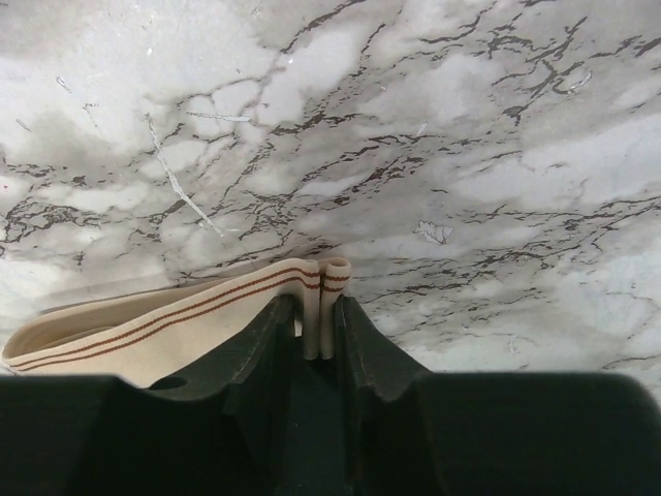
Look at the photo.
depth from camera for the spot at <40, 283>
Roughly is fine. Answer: It's 0.16 metres away.
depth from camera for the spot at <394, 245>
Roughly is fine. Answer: It's 0.14 metres away.
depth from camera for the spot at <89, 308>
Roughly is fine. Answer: It's 0.16 metres away.
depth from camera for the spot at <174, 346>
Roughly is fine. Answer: It's 0.16 metres away.
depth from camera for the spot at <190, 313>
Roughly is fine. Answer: It's 0.15 metres away.
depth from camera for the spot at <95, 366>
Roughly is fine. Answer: It's 0.16 metres away.
